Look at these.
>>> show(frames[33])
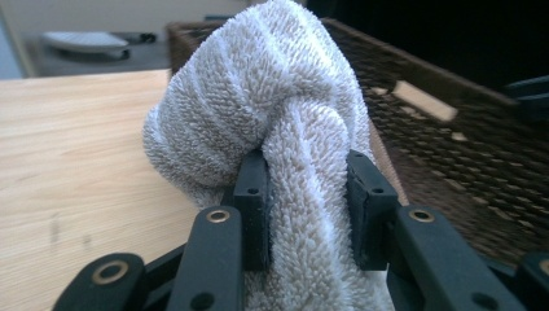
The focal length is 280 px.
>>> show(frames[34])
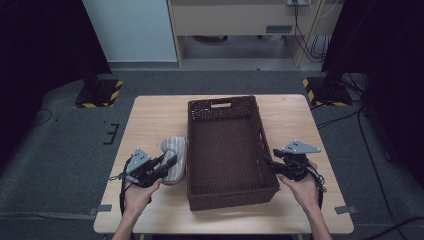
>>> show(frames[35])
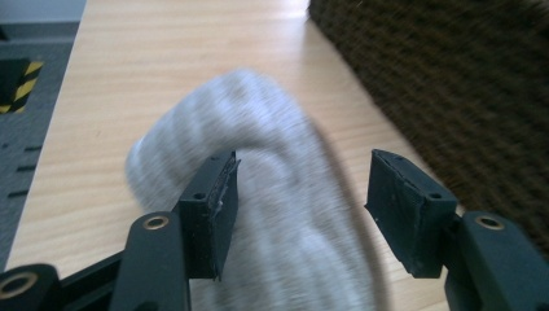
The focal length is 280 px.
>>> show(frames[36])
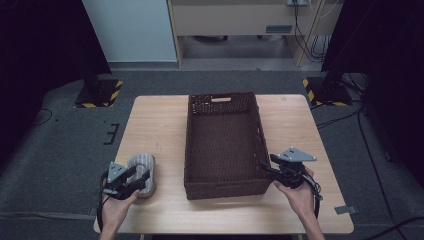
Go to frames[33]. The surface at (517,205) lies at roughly 28.9 cm from the camera.
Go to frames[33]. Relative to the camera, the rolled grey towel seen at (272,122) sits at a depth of 9.2 cm.
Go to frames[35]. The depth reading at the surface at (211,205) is 7.2 cm.
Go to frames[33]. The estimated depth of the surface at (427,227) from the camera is 6.7 cm.
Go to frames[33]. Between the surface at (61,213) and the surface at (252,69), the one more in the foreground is the surface at (252,69).
